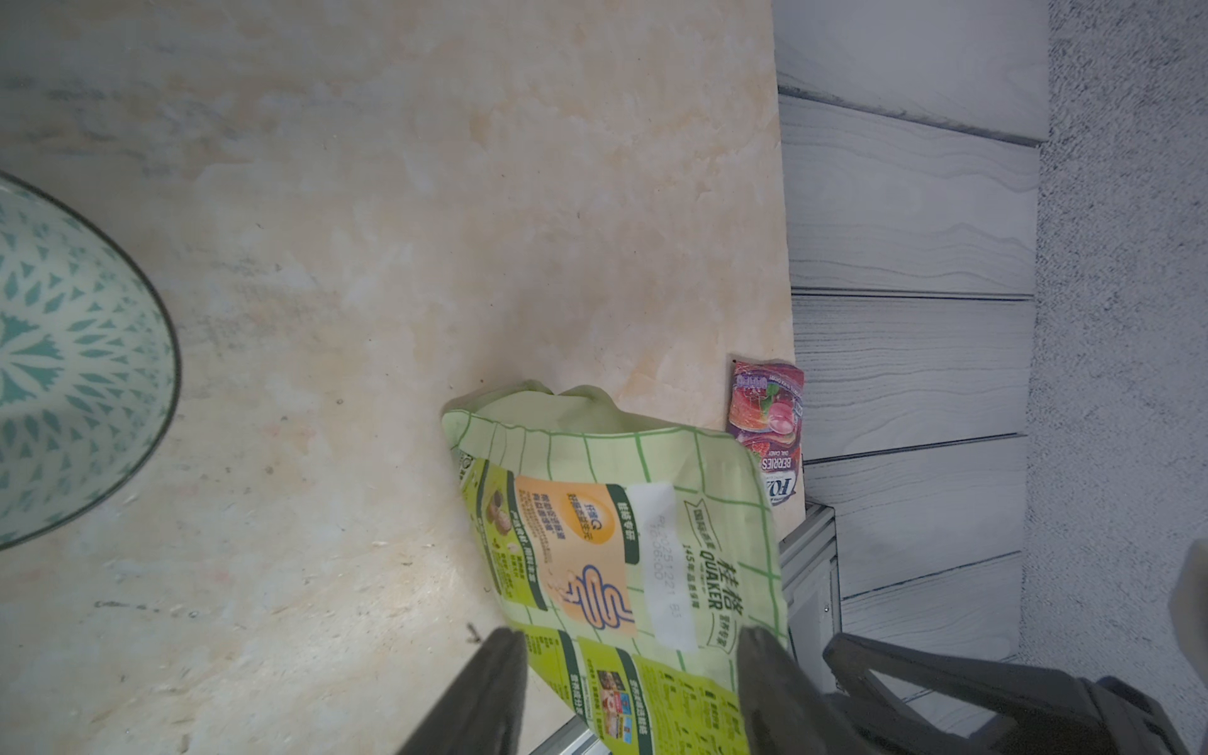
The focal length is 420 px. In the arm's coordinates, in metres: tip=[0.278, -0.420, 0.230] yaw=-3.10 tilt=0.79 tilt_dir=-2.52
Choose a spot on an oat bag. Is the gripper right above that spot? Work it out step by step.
Oat bag: pixel (618, 507)
Spot straight below the gripper: (393, 470)
Gap right in the picture ≈ 0.042 m
Gap up in the picture ≈ 0.007 m (as if seen from straight overhead; perspective puts the point's pixel below the landing spot)
Picture right, in the arm's axes = (cos(yaw), sin(yaw)) = (cos(-3.10), sin(-3.10)) = (-0.999, -0.042)
Picture up, in the arm's axes = (-sin(yaw), cos(yaw)) = (0.042, -0.999)
Move = gap right × picture right + gap up × picture up = 0.042 × (-0.999, -0.042) + 0.007 × (0.042, -0.999) = (-0.042, -0.009) m
New position = tip + move = (0.278, -0.420) + (-0.042, -0.009) = (0.236, -0.429) m
Distance to move = √((-0.042)² + (-0.009)²) = 0.043 m
Lined up (within 0.02 m)? 0.043 ≥ 0.02, so no
